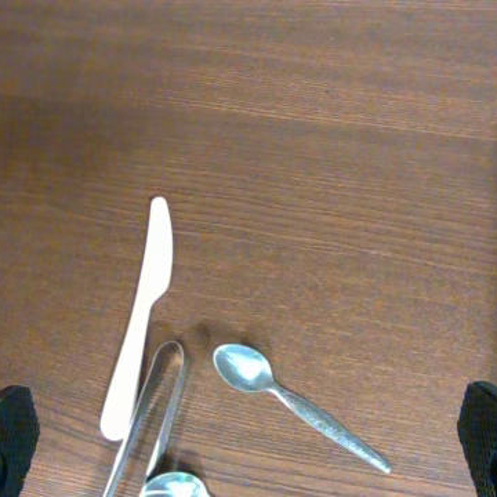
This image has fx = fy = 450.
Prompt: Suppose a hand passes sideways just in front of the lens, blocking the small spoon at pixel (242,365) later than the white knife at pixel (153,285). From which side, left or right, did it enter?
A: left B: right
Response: A: left

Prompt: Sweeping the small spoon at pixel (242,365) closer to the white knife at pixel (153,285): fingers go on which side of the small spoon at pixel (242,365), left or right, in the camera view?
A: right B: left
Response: A: right

